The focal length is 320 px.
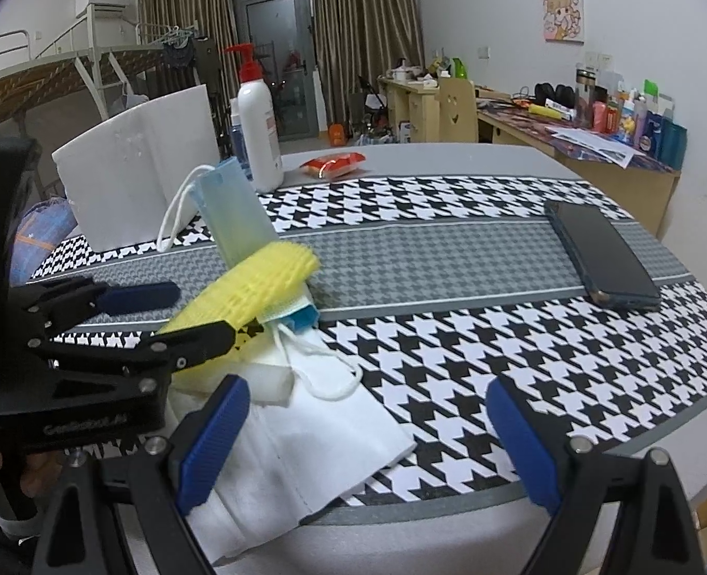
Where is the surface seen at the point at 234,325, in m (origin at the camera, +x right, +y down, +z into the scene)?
(-0.065, 0.020, 0.163)

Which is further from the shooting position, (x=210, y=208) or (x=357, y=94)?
(x=357, y=94)

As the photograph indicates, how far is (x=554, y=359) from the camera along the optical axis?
16.0 cm

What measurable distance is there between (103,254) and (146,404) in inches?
14.68

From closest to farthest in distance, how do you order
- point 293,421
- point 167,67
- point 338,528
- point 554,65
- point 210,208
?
point 338,528, point 293,421, point 210,208, point 554,65, point 167,67

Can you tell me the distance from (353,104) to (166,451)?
11.700ft

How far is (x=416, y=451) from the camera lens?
134 mm

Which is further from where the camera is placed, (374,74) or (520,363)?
(374,74)

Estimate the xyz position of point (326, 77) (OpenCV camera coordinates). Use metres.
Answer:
(-0.339, -2.401, 3.066)

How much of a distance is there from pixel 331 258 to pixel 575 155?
0.60 metres

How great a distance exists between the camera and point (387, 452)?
0.419ft

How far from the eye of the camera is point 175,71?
108.47 inches

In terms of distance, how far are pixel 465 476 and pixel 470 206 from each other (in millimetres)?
271

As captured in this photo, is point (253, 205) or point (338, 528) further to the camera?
point (253, 205)

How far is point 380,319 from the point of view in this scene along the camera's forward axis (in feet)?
0.66

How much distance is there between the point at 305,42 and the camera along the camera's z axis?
9.550 feet

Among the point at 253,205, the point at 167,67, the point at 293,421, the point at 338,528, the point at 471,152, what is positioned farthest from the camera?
the point at 167,67

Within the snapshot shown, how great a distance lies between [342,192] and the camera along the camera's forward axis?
365 millimetres

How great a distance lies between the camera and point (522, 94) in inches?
53.70

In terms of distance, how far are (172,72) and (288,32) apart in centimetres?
148.8

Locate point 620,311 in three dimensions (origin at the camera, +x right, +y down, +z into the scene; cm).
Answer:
(20.4, 1.8, 18.0)

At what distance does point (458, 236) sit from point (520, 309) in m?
0.10

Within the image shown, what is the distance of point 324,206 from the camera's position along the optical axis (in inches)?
13.28
